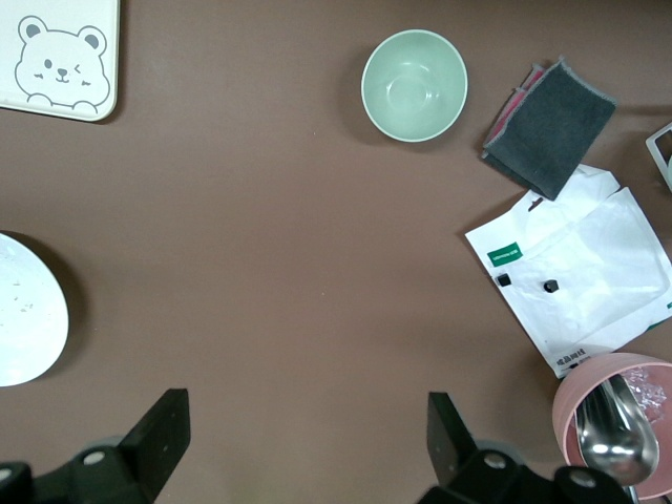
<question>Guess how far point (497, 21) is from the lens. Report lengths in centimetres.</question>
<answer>48.7 cm</answer>
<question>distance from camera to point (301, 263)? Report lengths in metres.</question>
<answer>0.553 m</answer>
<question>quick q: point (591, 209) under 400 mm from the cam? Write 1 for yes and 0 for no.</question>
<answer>0</answer>
